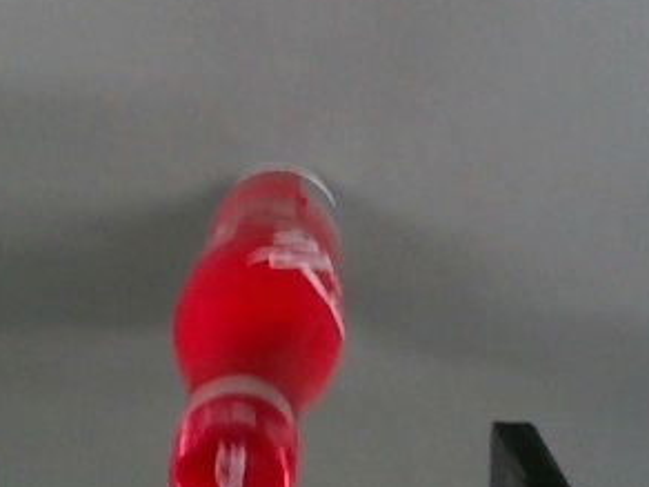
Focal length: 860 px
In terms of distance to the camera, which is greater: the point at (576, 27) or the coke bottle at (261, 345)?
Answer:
point at (576, 27)
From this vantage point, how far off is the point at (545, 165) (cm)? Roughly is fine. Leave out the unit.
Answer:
37
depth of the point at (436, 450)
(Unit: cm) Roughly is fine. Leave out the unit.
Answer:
41
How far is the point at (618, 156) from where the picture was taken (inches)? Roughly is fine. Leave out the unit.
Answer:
14
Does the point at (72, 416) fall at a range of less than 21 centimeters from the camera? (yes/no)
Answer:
no
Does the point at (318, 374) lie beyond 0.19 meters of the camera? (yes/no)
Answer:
yes
